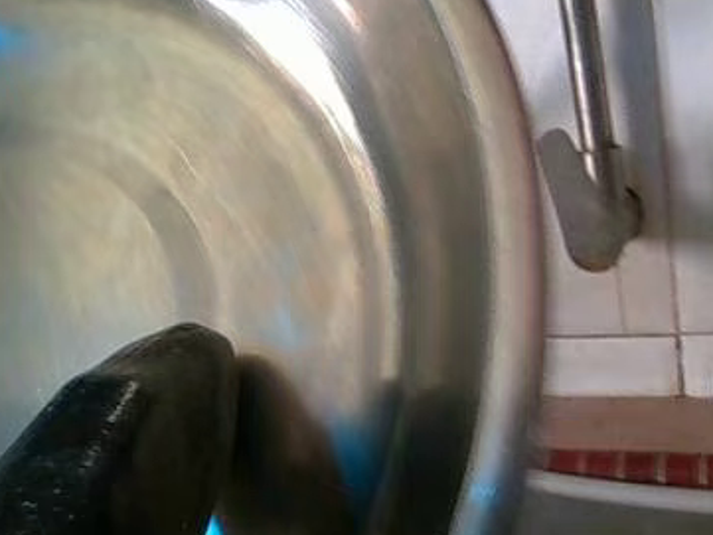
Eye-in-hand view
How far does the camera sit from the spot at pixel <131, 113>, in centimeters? The spot at pixel <131, 113> sits 13.1 centimeters from the camera.
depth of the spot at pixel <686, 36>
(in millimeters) The range from the camera to the spot at pixel <686, 36> is 384 millimeters.
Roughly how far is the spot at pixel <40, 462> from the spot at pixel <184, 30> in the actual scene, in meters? Straight-line distance, the spot at pixel <40, 462> to the spot at pixel <184, 30>: 0.082 meters.
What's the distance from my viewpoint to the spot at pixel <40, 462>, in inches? The range from the camera to the spot at pixel <40, 462> is 2.6 inches.
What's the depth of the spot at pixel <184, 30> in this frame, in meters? In camera coordinates, the spot at pixel <184, 30> has a depth of 0.129 meters.
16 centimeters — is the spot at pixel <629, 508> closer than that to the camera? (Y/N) N
